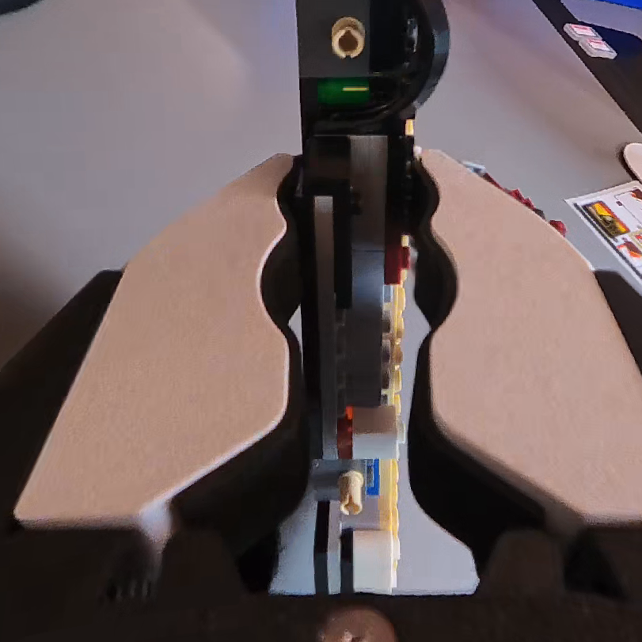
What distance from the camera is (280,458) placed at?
75 mm

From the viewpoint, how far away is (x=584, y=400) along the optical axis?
0.075 metres

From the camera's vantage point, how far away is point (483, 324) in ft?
0.280

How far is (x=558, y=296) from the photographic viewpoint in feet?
0.290

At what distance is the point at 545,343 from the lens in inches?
3.25
